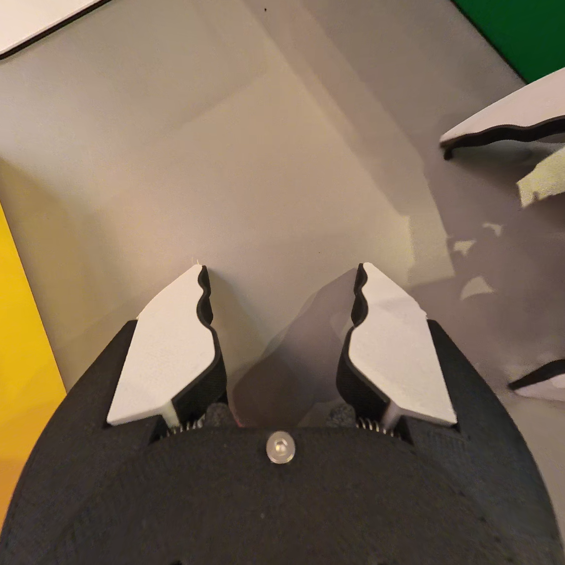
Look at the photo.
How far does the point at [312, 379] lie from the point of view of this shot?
13.3 centimeters
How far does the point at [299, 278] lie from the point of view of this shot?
14.3 centimeters
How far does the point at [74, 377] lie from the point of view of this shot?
13.4 centimeters
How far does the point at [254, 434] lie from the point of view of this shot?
5.1 centimeters
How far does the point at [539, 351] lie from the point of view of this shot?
13.4 centimeters
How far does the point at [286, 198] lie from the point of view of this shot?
15.1 centimeters
